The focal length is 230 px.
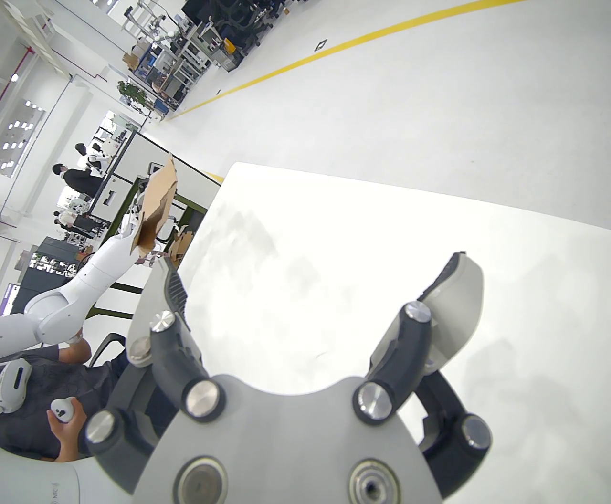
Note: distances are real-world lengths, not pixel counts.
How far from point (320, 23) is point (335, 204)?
264.4 centimetres

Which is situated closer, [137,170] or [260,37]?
[137,170]

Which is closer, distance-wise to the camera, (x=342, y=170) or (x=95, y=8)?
(x=342, y=170)

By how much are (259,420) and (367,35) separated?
2.286m

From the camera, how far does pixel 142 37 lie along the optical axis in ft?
11.088

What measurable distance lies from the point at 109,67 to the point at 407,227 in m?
6.187

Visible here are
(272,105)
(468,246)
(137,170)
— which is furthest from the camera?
(272,105)

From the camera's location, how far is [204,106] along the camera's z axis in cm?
321.7

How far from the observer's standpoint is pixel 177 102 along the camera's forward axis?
4064mm

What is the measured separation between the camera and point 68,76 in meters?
3.886

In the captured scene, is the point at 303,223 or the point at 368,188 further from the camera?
the point at 303,223

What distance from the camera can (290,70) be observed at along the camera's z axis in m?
2.123

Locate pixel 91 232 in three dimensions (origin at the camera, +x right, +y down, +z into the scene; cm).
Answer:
(-323.3, -7.3, 330.5)

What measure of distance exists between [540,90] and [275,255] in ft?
4.052

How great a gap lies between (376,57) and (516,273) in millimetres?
1810

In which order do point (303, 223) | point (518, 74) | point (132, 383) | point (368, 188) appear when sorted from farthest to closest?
point (518, 74) → point (303, 223) → point (368, 188) → point (132, 383)

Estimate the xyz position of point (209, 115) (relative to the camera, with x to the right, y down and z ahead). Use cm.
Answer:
(-122.8, -161.4, 296.1)

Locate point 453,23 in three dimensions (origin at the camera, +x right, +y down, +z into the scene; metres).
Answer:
(0.897, -1.256, 1.216)

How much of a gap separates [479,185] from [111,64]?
580.2cm

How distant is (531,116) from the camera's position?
0.802 metres

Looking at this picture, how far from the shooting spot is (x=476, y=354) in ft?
0.749

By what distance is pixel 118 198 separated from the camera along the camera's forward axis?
1.373 m

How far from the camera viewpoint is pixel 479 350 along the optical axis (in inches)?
9.01
